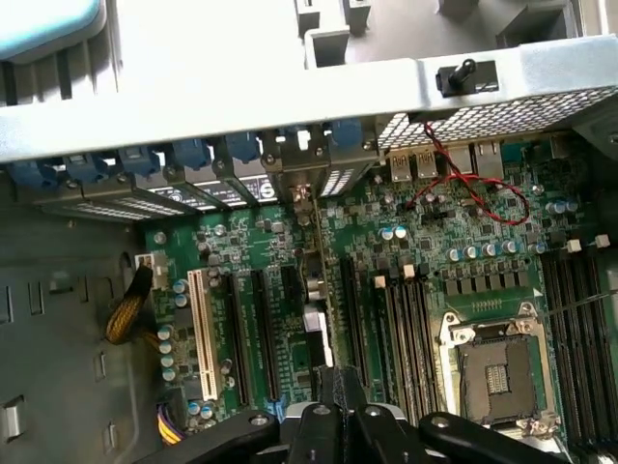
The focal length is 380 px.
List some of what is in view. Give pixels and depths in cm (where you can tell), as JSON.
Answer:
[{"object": "empty processor socket", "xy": [494, 367], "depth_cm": 26.6}, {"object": "gpu", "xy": [323, 290]}]

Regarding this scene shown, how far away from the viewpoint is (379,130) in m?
0.165

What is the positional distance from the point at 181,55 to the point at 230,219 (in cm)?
13.1

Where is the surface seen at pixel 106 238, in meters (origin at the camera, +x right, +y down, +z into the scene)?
(-0.121, 0.001, 0.226)

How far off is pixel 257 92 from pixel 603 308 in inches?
11.38

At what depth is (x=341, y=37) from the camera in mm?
252

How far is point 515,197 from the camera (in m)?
0.271

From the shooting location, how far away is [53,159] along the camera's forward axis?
147mm

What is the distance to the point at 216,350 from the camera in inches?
10.31

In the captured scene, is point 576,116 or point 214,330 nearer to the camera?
point 576,116

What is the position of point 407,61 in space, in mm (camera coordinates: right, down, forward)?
(31, -55, 118)

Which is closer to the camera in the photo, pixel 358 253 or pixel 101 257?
pixel 101 257

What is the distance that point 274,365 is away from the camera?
0.262 meters

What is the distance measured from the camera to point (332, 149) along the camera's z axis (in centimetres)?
15.8

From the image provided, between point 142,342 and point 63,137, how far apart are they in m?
0.173

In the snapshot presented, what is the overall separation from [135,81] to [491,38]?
0.272 meters

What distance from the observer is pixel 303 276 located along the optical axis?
0.258 meters
